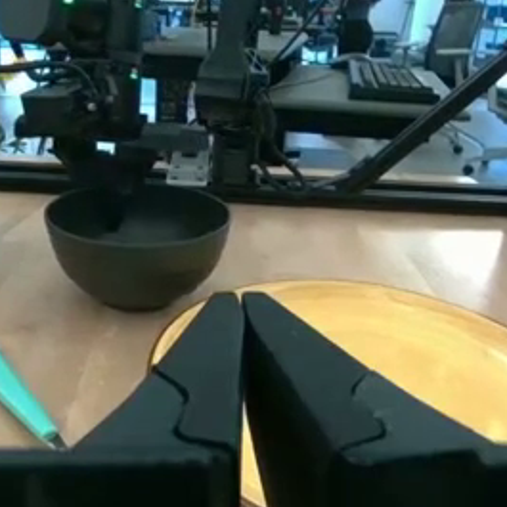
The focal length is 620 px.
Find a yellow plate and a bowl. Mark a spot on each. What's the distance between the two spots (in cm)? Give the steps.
Yellow plate: pixel (446, 352), depth ≈ 43.4 cm
Bowl: pixel (132, 278), depth ≈ 45.2 cm
Difference across the image ≈ 22.8 cm
Depth difference = 45.2 − 43.4 = 1.8 cm
Straight-line distance = √(difference across the image² + depth difference²) = √(22.8² + 1.8²) = 22.9 cm
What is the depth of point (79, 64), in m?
0.48
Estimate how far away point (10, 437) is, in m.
0.35
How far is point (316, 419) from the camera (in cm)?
6.5
